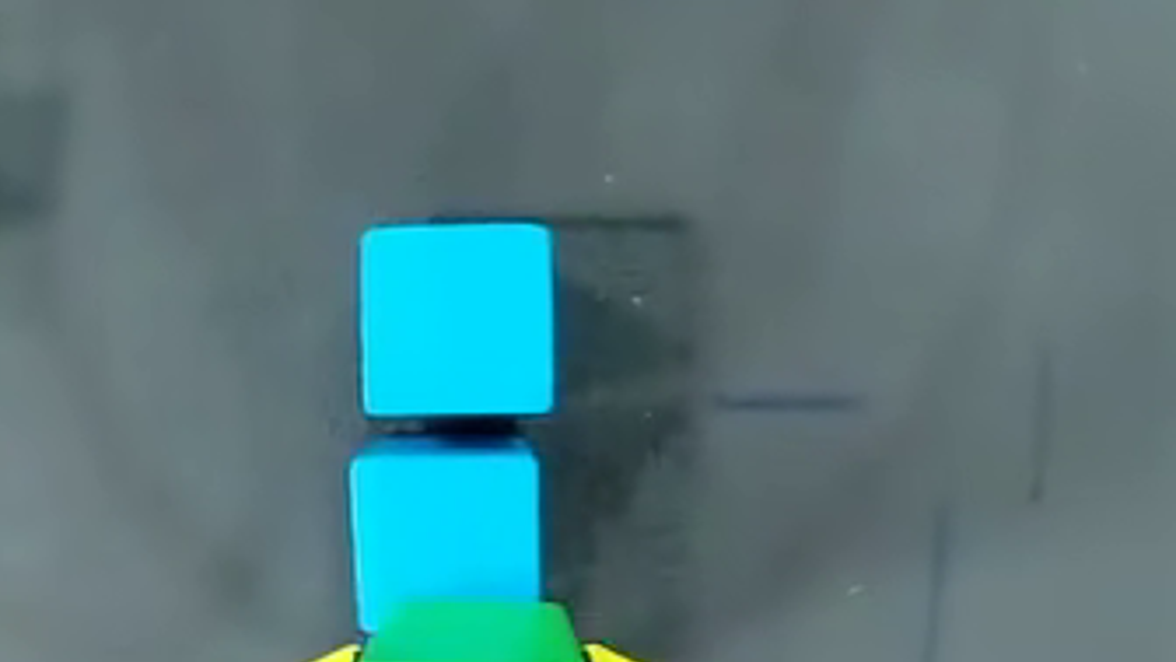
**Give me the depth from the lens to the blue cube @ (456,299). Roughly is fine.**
About 11 cm.

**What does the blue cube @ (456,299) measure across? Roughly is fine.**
It measures about 3 cm.

